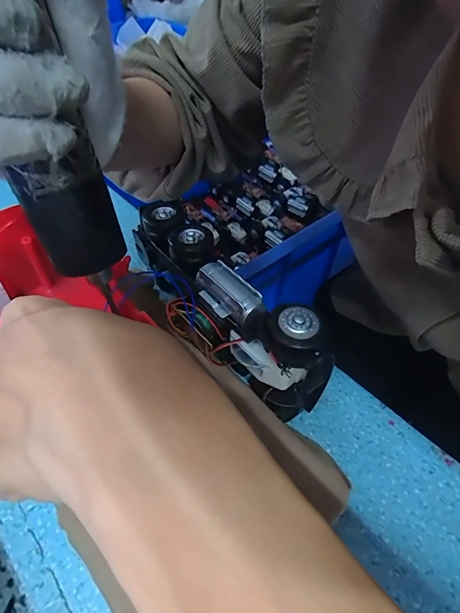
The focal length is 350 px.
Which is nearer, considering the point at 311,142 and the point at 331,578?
the point at 331,578

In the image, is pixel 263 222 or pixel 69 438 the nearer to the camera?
pixel 69 438

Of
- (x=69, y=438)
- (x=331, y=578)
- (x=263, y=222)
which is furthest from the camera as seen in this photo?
(x=263, y=222)

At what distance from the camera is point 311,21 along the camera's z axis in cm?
18.2

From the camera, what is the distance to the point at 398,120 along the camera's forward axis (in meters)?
0.207

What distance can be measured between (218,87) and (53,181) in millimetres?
184

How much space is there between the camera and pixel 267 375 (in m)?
0.222

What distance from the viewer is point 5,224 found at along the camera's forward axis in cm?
17.8

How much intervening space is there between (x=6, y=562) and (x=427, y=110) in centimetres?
32.0

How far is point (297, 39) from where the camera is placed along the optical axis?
0.185 meters

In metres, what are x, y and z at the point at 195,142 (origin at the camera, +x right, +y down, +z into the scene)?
(-0.029, -0.137, 0.294)

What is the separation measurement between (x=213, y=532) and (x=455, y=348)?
8.41 inches

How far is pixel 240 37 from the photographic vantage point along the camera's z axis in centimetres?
23.7

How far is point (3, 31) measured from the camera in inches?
3.87

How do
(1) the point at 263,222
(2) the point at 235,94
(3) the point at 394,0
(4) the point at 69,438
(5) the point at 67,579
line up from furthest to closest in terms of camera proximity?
(1) the point at 263,222, (2) the point at 235,94, (5) the point at 67,579, (3) the point at 394,0, (4) the point at 69,438

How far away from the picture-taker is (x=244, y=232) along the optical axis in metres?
0.784

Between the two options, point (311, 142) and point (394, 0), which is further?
point (311, 142)

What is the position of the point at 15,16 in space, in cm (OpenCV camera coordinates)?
(-6.0, -8.1, 9.8)

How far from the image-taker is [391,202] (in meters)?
0.191

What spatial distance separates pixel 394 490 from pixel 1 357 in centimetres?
22.4

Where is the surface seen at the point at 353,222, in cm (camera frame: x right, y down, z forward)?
(9.1, -6.2, 25.9)

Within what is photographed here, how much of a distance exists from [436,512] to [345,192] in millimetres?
209

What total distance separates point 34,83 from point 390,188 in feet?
0.564
